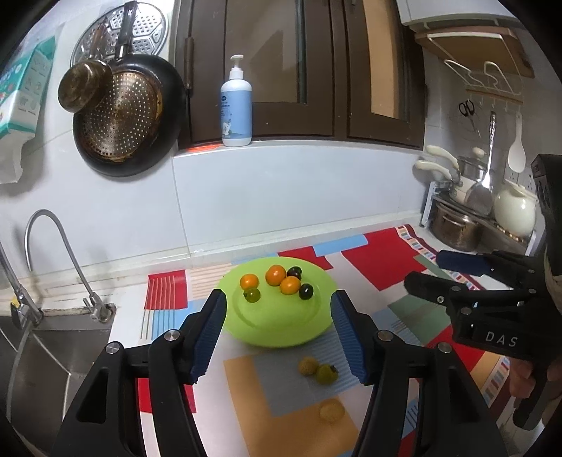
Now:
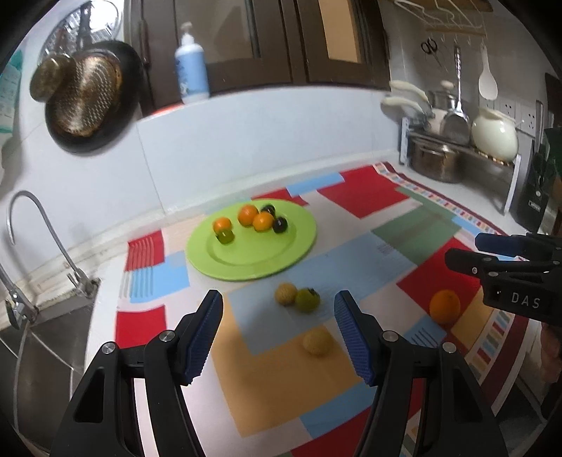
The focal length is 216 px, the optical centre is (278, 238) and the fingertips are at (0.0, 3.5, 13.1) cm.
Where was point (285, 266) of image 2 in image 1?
[309, 339]
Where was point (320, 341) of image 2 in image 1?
[334, 411]
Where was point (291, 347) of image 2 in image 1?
[308, 413]
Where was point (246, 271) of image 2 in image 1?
[271, 337]
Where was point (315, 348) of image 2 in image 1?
[329, 416]
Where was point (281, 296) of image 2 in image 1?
[303, 368]
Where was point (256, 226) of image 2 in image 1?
[283, 289]
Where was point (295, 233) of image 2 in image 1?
[319, 302]
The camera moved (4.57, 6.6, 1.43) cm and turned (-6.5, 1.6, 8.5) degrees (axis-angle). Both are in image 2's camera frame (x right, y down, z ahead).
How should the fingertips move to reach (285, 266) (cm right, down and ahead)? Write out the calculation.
In image 1: (309, 339)
Lens distortion: too large to triangulate
Depth by eye ≈ 28.0 cm
Right of the camera = (x − centre x) × depth / focal length = (285 − 278) × 28.0 / 216 = 0.9 cm
Down from the camera = (y − centre y) × depth / focal length = (266 − 238) × 28.0 / 216 = 3.6 cm
From the fingertips = (right, down, depth) − fingertips = (0.9, 3.6, 28.0) − (0.0, 3.5, 13.1) = (0.9, 0.1, 14.9) cm
Would the fingertips close on that exact spot? no
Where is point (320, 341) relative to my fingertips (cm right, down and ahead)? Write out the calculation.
In image 1: (334, 411)
Lens distortion: too large to triangulate
Depth by eye ≈ 18.6 cm
Right of the camera ≈ 4.0 cm
Down from the camera ≈ 9.8 cm
From the fingertips = (right, down, depth) − fingertips = (4.0, 9.8, 18.6) − (0.0, 3.5, 13.1) = (4.0, 6.3, 5.5) cm
Would the fingertips close on that exact spot? no
